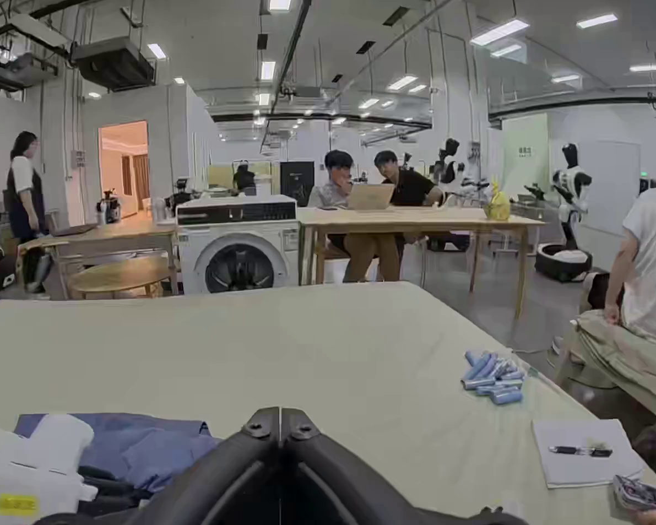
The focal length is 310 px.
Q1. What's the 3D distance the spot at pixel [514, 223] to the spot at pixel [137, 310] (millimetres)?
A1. 2086mm

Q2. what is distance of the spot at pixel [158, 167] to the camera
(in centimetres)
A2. 539.6cm

